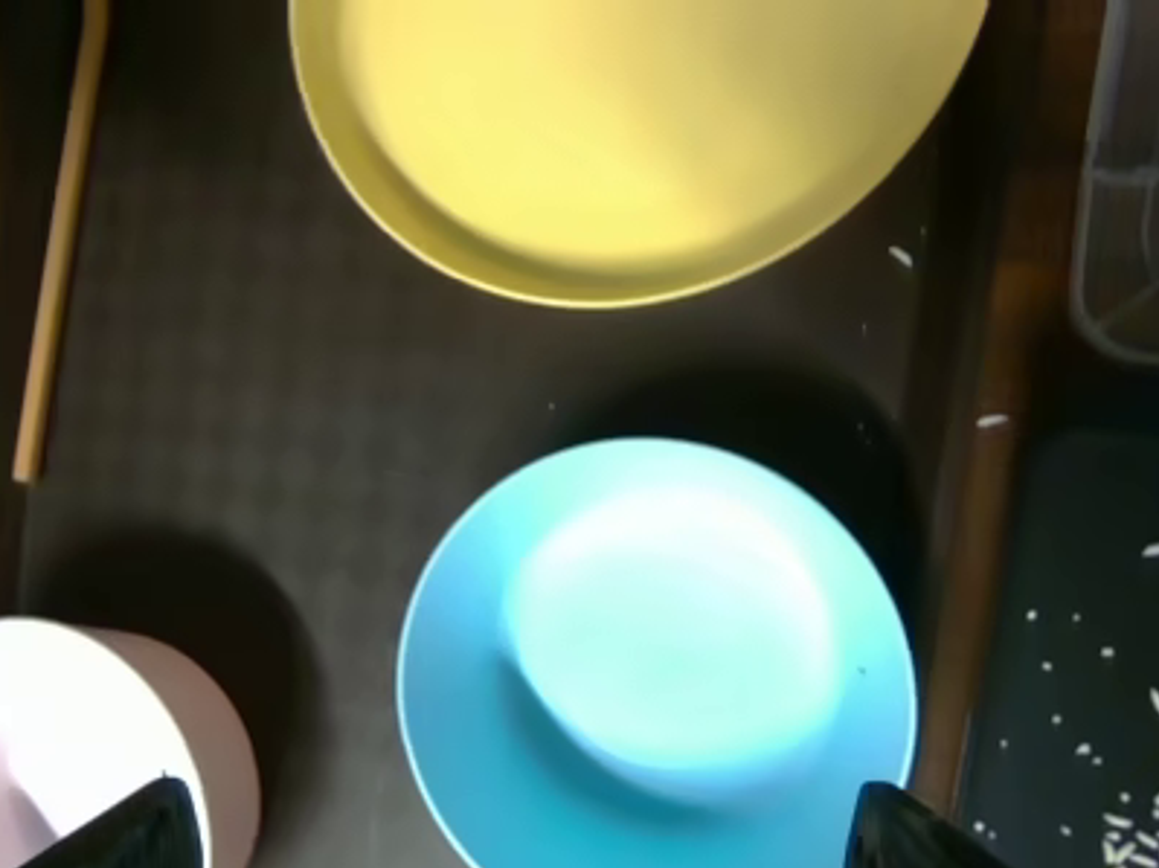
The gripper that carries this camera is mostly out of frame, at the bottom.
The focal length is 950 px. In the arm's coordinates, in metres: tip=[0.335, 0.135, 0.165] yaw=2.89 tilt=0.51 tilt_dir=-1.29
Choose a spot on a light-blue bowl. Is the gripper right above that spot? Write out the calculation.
Light-blue bowl: pixel (657, 698)
Spot straight below the gripper: (683, 649)
Gap right in the picture ≈ -0.008 m
Gap up in the picture ≈ -0.014 m
Picture right, in the arm's axes = (cos(yaw), sin(yaw)) = (cos(2.89), sin(2.89)) = (-0.969, 0.249)
Picture up, in the arm's axes = (-sin(yaw), cos(yaw)) = (-0.249, -0.969)
Move = gap right * picture right + gap up * picture up = -0.008 * (-0.969, 0.249) + (-0.014) * (-0.249, -0.969) = (0.011, 0.012) m
Goal = tip + move = (0.335, 0.135) + (0.011, 0.012) = (0.346, 0.147) m
Length of the move = sqrt(0.011^2 + 0.012^2) = 0.016 m
Lined up (within 0.02 m)? 0.016 < 0.02, so yes
